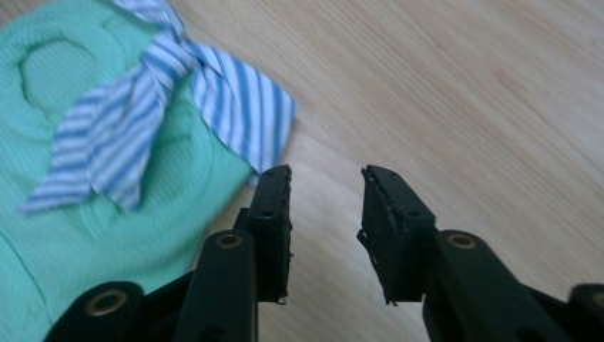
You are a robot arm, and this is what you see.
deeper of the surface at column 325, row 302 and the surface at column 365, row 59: the surface at column 365, row 59
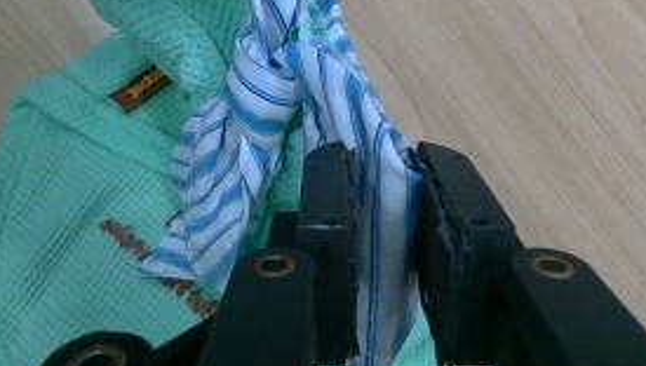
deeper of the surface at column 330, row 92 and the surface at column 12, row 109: the surface at column 12, row 109
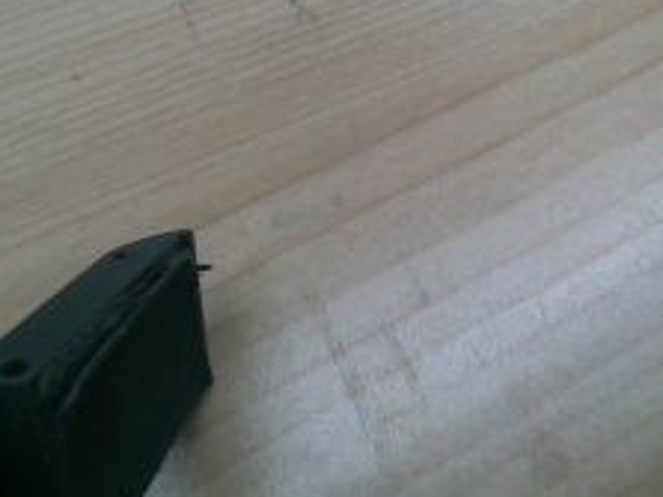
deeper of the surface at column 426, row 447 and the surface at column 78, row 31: the surface at column 78, row 31
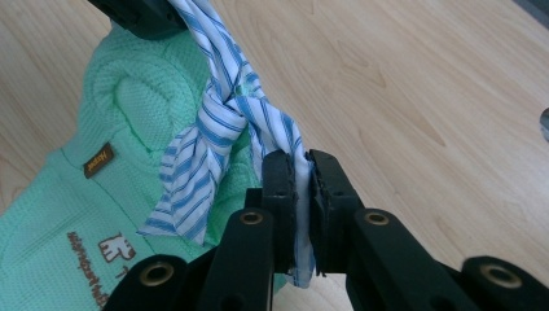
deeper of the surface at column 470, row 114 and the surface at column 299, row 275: the surface at column 470, row 114
